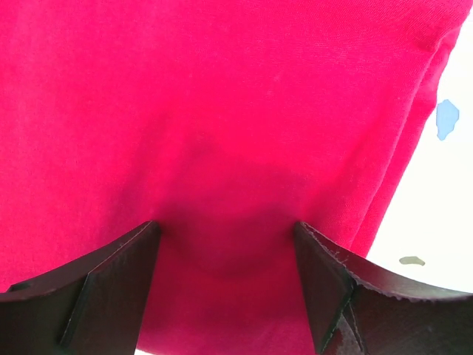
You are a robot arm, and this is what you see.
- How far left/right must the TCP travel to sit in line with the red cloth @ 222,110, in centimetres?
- 0.1 cm left, approximately.
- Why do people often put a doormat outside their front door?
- It lets people wipe dirt and water off their shoes before coming inside.
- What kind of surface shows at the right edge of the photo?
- It is a plain white surface with a couple of small coloured patches on it.
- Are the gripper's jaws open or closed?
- They are open.
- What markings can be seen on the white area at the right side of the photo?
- A blue patch and a small greyish-green patch.
